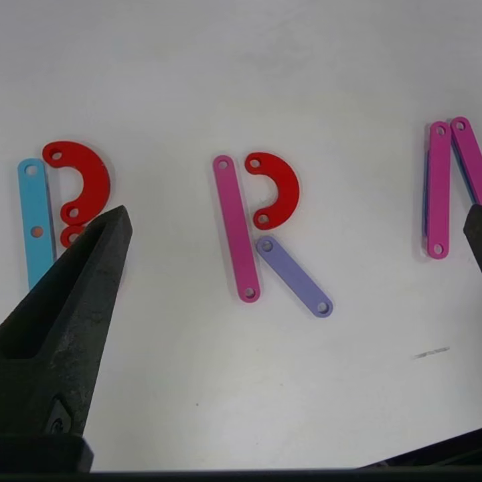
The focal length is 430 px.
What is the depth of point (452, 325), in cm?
38.8
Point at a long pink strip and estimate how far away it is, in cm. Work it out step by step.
Pixel: (441, 132)
Edges: (436, 258), (439, 122)
Apparent size = √((439 − 436)² + (258 − 122)²) = 136 px
Physical size ≈ 13.1 cm
Depth = focal length × physical size / apparent size = 430 × 13.1 / 136 = 41.4 cm
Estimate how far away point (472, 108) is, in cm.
42.7
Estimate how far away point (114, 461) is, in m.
0.332
